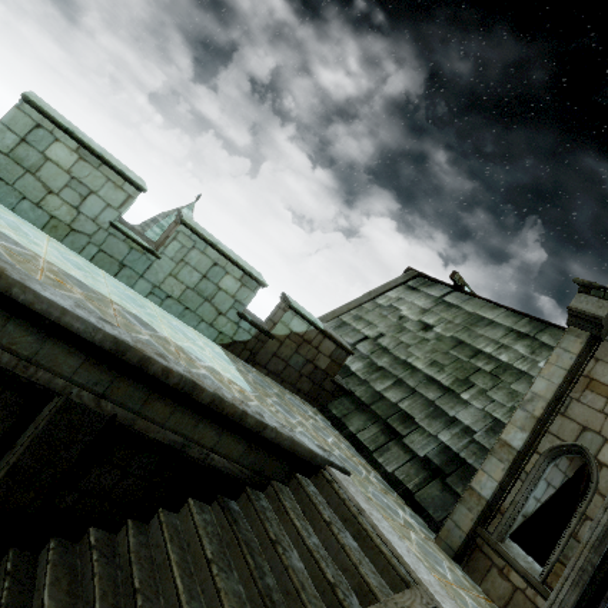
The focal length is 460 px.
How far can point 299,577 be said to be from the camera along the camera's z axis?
5.55 m

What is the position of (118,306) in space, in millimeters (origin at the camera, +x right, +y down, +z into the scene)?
(-2726, 2, 6945)

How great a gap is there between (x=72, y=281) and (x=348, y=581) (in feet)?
16.8

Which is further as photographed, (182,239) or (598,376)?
(182,239)

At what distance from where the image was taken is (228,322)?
10054mm

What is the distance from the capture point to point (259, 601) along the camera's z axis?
530 centimetres

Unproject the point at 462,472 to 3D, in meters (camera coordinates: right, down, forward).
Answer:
(3.08, 3.19, 9.20)

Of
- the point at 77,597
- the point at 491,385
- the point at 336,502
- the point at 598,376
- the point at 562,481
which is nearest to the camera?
the point at 77,597

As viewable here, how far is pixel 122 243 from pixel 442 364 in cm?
831

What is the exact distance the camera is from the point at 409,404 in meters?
11.2

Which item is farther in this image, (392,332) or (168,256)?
(392,332)

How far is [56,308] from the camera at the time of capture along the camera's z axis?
4833 mm

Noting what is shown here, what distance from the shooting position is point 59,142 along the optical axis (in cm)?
762

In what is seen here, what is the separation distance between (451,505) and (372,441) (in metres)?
2.23

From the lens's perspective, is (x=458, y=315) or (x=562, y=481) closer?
(x=562, y=481)

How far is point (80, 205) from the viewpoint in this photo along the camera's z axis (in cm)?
807

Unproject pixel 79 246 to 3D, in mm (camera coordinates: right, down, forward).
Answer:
(-3991, -1061, 8291)

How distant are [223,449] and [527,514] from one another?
5.49m

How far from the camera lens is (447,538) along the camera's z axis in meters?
7.60

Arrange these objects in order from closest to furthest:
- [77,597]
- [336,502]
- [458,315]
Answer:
[77,597], [336,502], [458,315]

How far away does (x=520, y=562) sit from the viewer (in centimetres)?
685

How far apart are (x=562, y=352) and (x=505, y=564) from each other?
331 centimetres

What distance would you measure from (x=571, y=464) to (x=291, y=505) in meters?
5.39
